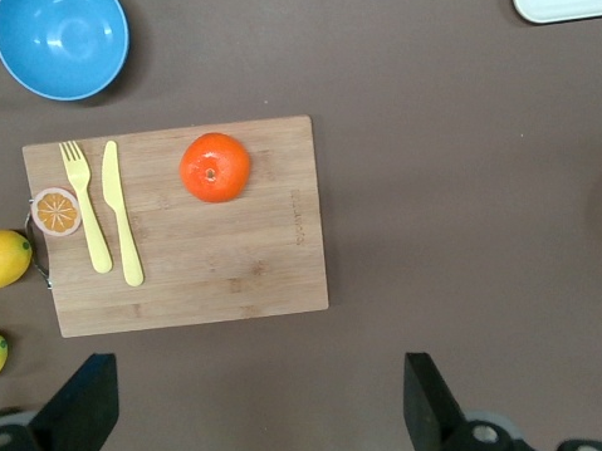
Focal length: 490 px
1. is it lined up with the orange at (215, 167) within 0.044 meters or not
No.
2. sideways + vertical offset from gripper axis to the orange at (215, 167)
0.071 meters left and 0.045 meters up.
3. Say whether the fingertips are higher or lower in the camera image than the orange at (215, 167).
Lower.
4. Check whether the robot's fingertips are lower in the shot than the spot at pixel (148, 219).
Yes.
